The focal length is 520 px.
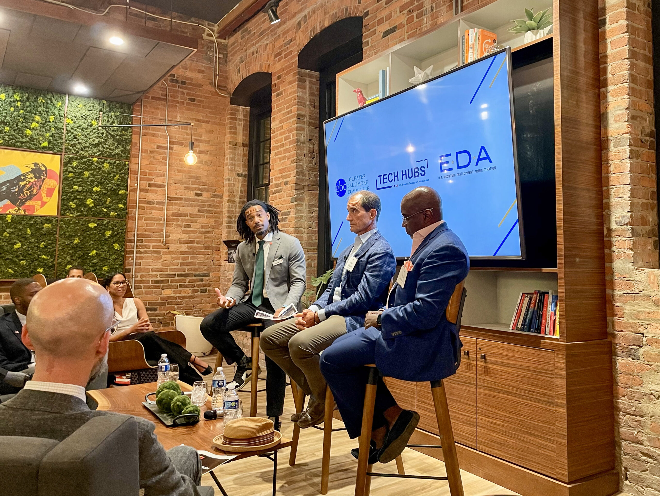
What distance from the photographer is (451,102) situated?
3234 millimetres

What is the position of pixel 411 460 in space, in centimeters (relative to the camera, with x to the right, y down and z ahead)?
(49, 128, 312)

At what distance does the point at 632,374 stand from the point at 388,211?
1.82 metres

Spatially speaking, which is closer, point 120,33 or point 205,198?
point 120,33

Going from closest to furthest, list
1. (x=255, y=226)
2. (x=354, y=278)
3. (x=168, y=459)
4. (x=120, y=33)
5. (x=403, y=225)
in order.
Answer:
(x=168, y=459) < (x=403, y=225) < (x=354, y=278) < (x=255, y=226) < (x=120, y=33)

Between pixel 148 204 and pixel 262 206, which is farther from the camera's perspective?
pixel 148 204

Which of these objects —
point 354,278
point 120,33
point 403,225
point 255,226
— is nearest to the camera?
point 403,225

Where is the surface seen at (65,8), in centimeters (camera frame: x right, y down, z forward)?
(-234, -212, 461)

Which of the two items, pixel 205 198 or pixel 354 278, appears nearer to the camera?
pixel 354 278

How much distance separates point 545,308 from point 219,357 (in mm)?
2433

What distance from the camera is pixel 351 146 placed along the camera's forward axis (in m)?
4.13

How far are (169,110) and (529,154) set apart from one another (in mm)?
5374

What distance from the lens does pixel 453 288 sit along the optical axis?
2.15 m

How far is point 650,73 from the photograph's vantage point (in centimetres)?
284

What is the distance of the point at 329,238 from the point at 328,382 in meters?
2.17

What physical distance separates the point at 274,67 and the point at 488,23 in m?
3.34

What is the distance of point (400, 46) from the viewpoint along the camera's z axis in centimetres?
383

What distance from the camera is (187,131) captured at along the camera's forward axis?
714 centimetres

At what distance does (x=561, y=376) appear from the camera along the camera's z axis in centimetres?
252

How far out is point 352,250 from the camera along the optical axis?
295 centimetres

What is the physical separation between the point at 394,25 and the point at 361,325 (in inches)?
108

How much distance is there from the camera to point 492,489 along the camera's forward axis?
2.71m

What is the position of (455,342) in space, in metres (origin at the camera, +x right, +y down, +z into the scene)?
(0.54, 0.41, 2.23)
